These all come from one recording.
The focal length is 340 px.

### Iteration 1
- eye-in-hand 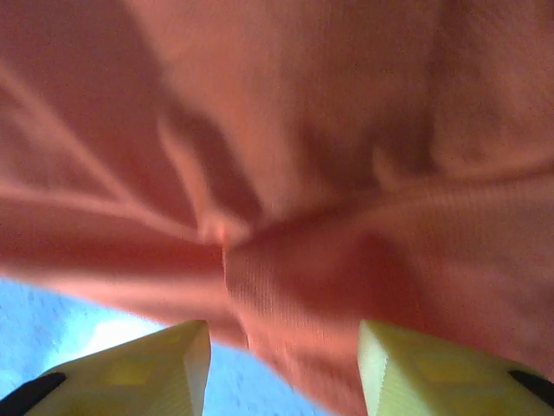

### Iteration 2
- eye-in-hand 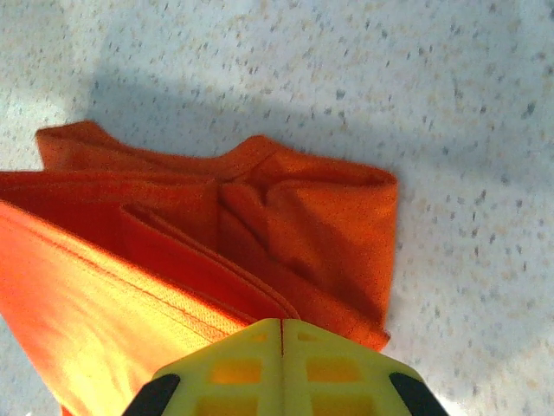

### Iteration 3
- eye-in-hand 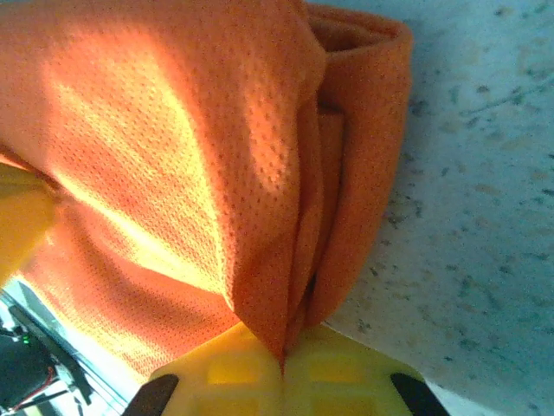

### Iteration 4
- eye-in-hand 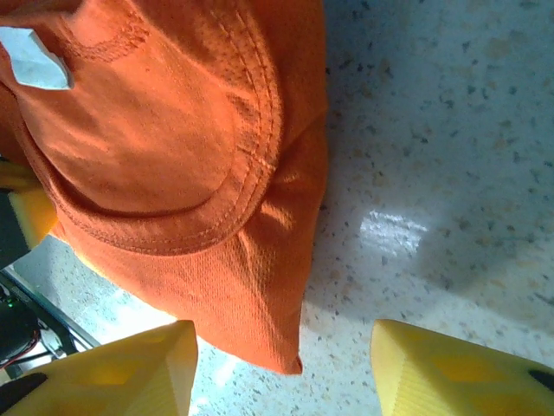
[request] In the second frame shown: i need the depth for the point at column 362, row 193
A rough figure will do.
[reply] 143 mm
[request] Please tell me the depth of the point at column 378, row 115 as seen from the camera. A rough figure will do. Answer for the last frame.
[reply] 90 mm
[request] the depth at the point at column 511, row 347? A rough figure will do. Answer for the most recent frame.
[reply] 95 mm
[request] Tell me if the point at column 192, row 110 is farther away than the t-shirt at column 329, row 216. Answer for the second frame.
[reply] yes
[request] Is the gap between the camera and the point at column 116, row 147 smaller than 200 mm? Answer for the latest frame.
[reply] yes
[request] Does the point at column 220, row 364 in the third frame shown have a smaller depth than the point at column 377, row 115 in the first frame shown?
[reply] yes
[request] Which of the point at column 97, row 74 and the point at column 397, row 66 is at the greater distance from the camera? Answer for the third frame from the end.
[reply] the point at column 97, row 74
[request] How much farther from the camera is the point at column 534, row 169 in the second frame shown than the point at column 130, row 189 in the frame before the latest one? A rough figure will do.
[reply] 35 mm
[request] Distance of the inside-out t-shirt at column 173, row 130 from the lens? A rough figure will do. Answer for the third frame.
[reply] 73 mm
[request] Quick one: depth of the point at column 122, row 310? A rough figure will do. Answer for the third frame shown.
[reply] 111 mm
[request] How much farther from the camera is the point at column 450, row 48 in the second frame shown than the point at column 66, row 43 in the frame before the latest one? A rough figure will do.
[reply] 57 mm
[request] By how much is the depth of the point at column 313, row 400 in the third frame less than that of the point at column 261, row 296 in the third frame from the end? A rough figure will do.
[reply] 68 mm
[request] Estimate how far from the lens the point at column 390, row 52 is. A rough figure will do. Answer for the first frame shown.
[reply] 90 mm
